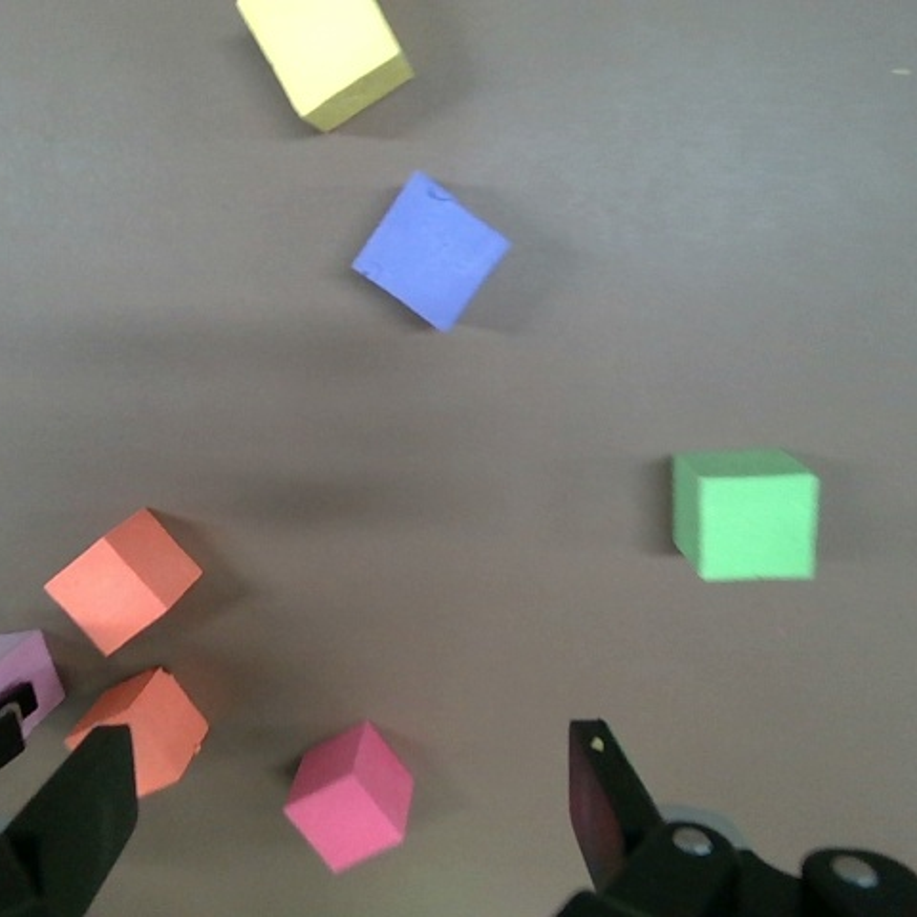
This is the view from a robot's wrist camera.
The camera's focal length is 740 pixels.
Should the TCP slide left or right to align with the pink block? Tell me briefly. Answer: The pink block? left.
The pink block is how far from the camera? Tell me briefly. Answer: It's roughly 0.481 m from the lens.
Based on the wrist camera, what up or down move of the end effector aligns it with the pink block? Tell me briefly. Answer: It's 0.192 m down.
